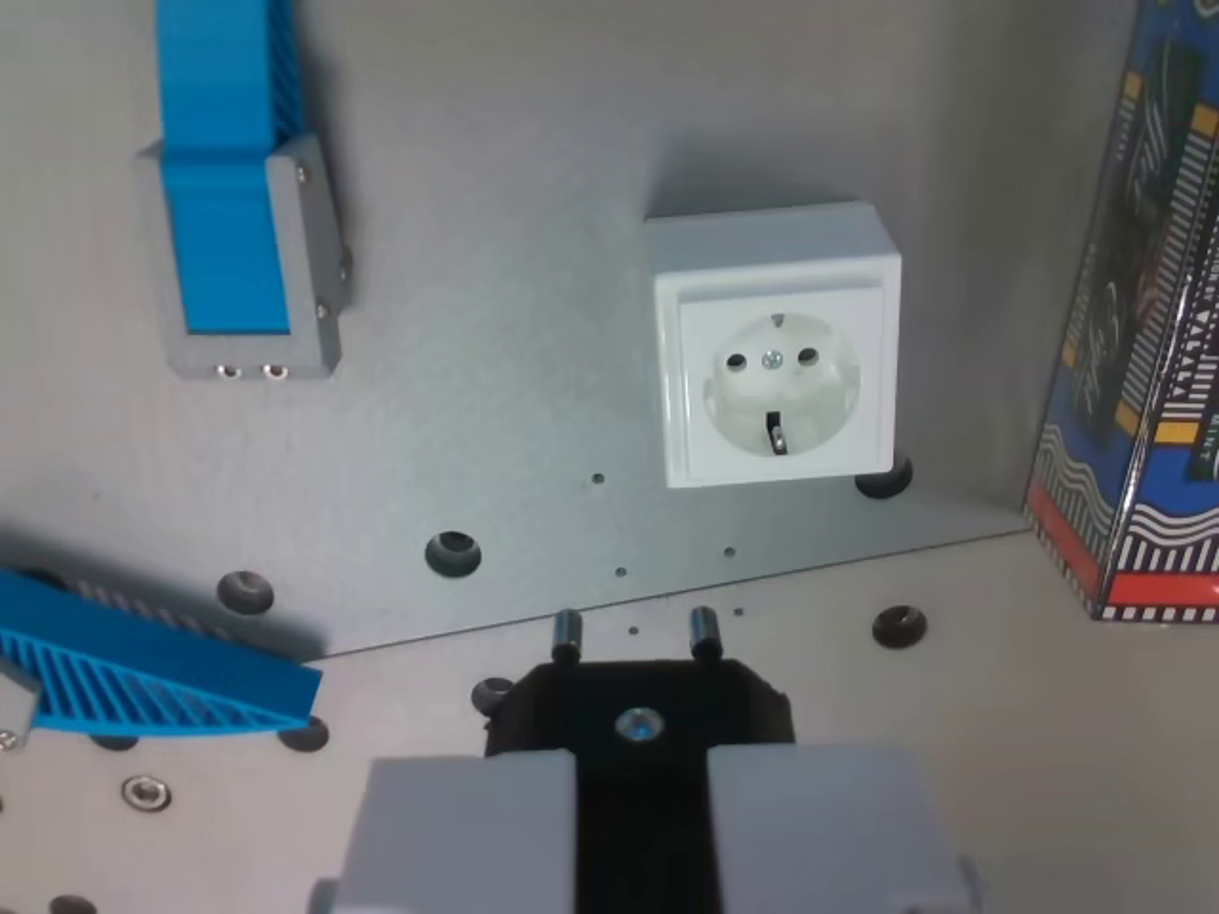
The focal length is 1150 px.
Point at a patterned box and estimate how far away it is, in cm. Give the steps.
Position in the image: (1124, 494)
Edges: (1123, 75), (1123, 619)
Size in pixels = 619 - 75 = 544 px
Actual size ≈ 14.5 cm
Depth = focal length * actual size / size in pixels = 1150 * 14.5 / 544 = 30.7 cm
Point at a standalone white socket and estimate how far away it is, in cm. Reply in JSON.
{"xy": [781, 299], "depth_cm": 28.1}
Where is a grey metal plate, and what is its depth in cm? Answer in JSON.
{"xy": [505, 141], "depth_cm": 31.3}
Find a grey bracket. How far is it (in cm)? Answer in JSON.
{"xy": [19, 690], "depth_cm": 35.2}
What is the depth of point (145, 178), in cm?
28.0
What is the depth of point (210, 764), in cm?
42.0
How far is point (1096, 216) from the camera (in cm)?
32.1
